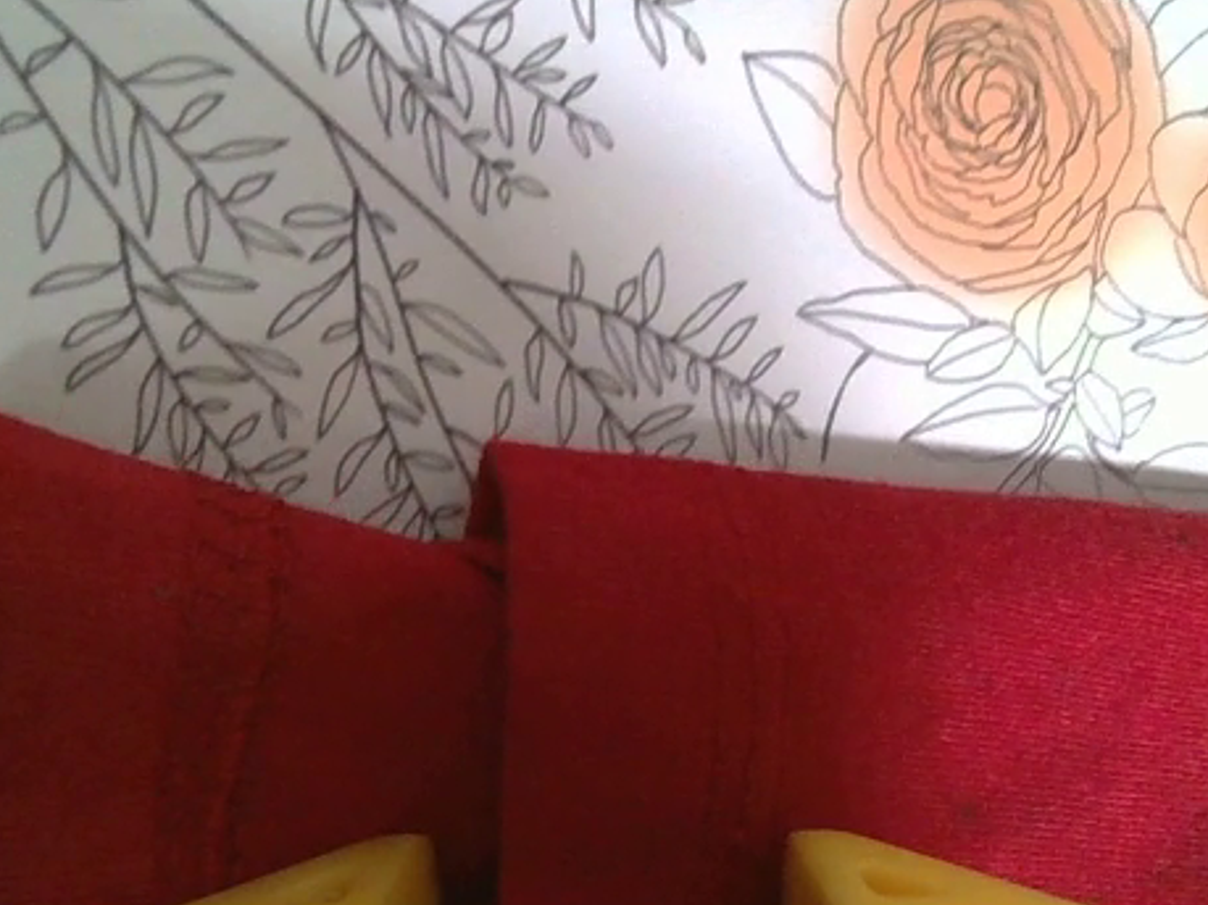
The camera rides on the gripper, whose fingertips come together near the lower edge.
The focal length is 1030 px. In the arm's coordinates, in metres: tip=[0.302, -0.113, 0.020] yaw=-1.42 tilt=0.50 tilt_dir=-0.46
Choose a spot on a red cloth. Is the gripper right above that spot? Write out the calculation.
Red cloth: pixel (103, 687)
Where the gripper would land: (610, 879)
Offset right in the image ≈ -0.042 m
Offset up in the image ≈ 0.022 m
Image right, in the arm's axes = (cos(yaw), sin(yaw)) = (cos(-1.42), sin(-1.42)) = (0.150, -0.989)
Image up, in the arm's axes = (-sin(yaw), cos(yaw)) = (0.989, 0.150)
Move = offset right × image right + offset up × image up = -0.042 × (0.150, -0.989) + 0.022 × (0.989, 0.150) = (0.015, 0.045) m
Target = tip + move = (0.302, -0.113) + (0.015, 0.045) = (0.317, -0.068) m
Length of the move = √(0.015² + 0.045²) = 0.047 m
Lined up (within 0.02 m)? 0.047 ≥ 0.02, so no
